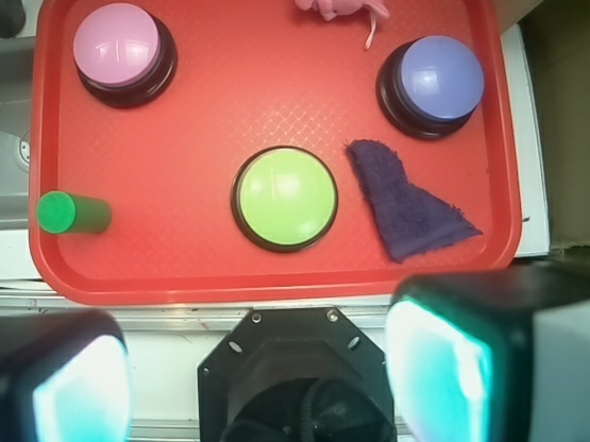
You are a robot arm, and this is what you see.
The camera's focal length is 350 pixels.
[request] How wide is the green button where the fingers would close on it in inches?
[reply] 3.1 inches or so.
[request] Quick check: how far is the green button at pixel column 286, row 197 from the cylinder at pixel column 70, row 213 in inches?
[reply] Best guess: 5.8 inches.
